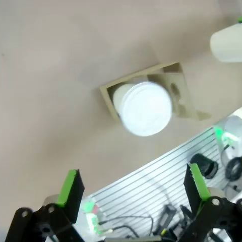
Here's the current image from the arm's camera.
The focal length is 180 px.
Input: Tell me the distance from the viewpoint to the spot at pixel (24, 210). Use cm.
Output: Somewhere near 8.7 cm.
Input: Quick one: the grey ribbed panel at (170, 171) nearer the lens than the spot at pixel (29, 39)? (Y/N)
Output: N
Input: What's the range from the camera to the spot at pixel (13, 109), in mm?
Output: That's 388 mm.
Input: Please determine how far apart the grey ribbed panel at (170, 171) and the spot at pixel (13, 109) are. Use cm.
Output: 62.2 cm
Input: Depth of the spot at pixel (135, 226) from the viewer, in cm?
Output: 73.0 cm, roughly.
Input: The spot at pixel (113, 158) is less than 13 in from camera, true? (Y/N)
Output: N
